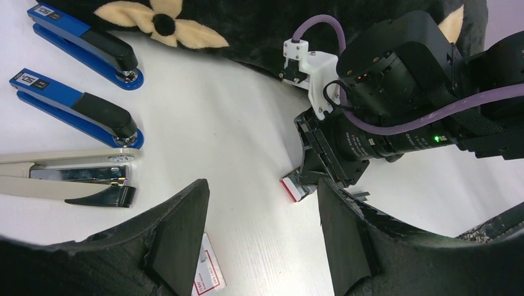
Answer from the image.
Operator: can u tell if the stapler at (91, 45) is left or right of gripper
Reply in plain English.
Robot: The answer is left.
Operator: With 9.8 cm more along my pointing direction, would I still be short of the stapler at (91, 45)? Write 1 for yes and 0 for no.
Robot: 1
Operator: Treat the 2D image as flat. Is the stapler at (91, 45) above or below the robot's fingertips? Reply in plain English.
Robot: The stapler at (91, 45) appears above the robot's fingertips in the 2D image.
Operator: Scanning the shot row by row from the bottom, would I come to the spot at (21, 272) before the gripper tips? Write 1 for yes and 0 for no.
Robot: 1.
